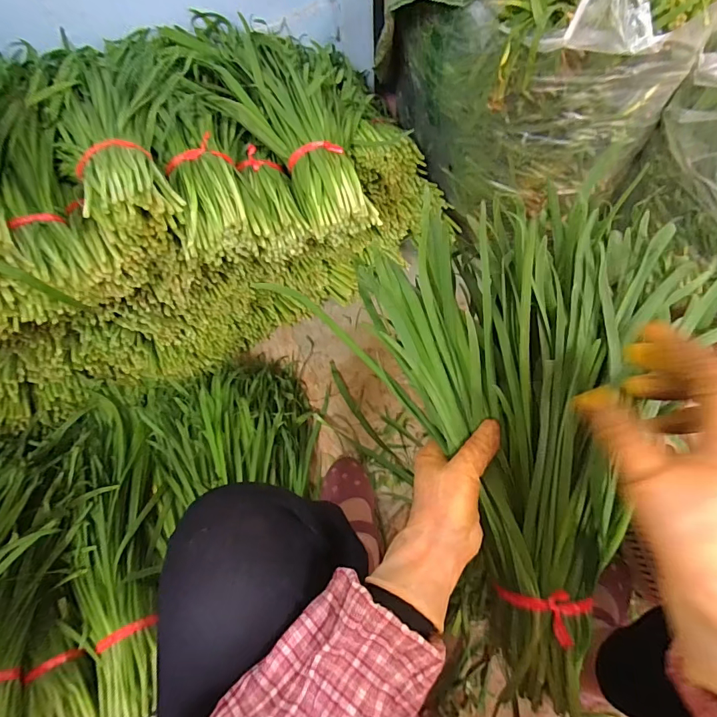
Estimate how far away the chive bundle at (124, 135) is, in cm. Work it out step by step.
Edges: (141, 48), (156, 253)
Physical size: about 27.0 cm
Size in pixels = sqrt((156 - 141)^2 + (253 - 48)^2) = 206 px
Focal length: about 420 px
Depth = focal length * physical size / size in pixels = 420 * 27.0 / 206 = 55.0 cm
